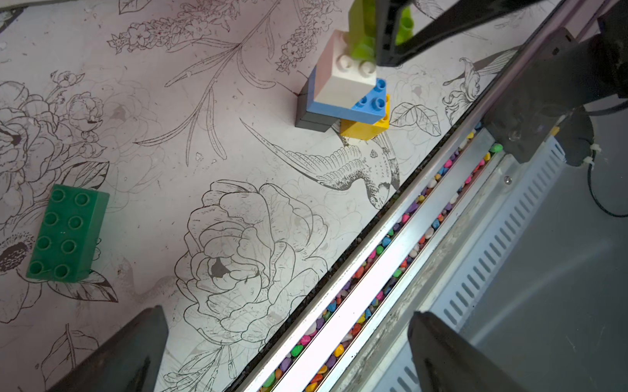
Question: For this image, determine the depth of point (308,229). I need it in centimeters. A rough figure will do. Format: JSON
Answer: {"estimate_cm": 25}

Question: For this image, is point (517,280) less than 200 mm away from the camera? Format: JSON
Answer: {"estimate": false}

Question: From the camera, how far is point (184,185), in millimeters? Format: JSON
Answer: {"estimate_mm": 218}

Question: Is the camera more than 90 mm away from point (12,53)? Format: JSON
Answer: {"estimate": true}

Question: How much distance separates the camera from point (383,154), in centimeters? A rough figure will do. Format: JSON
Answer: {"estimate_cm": 28}

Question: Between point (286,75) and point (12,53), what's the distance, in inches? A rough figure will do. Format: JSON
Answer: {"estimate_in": 9}

